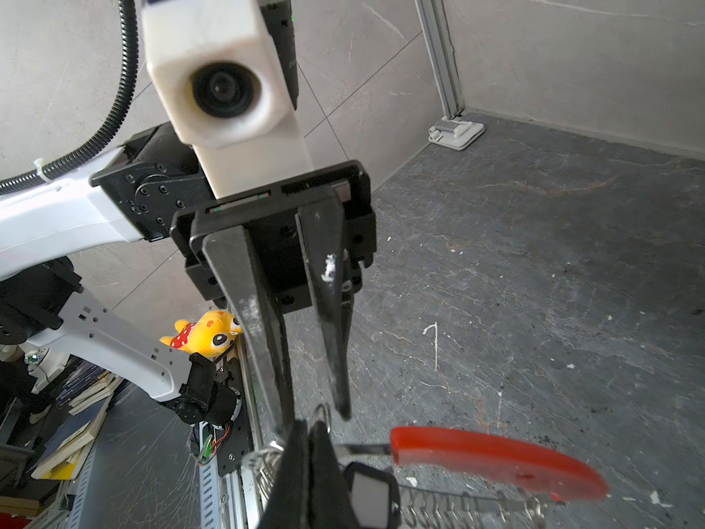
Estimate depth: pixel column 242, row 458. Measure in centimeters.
46.7 cm
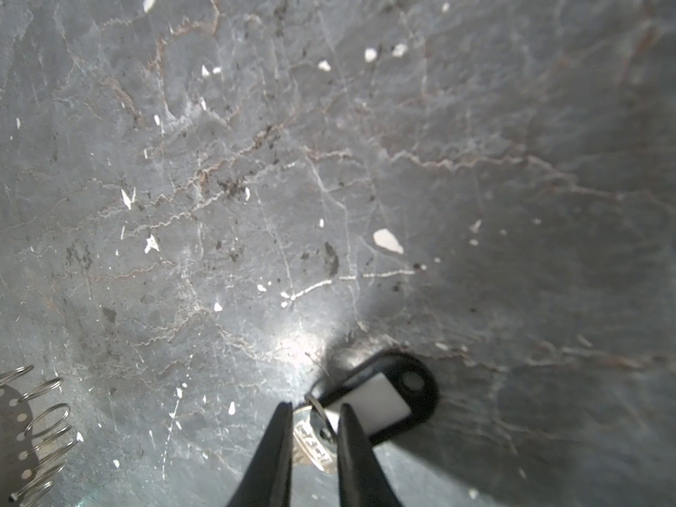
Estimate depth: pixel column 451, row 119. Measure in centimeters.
7.1 cm
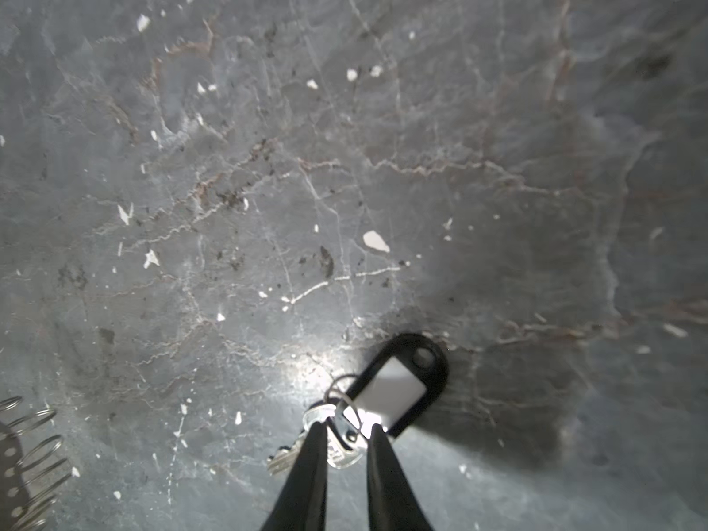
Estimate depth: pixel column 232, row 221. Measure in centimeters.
11.5 cm
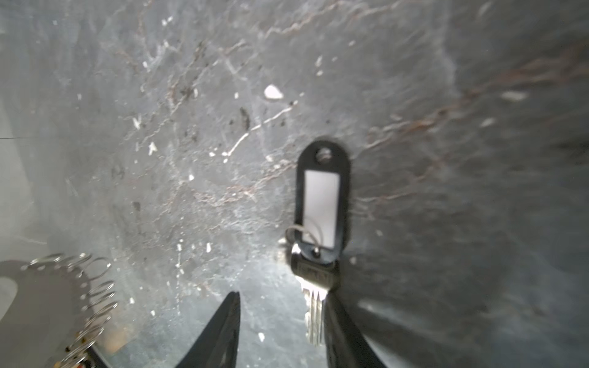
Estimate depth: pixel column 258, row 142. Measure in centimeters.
9.8 cm
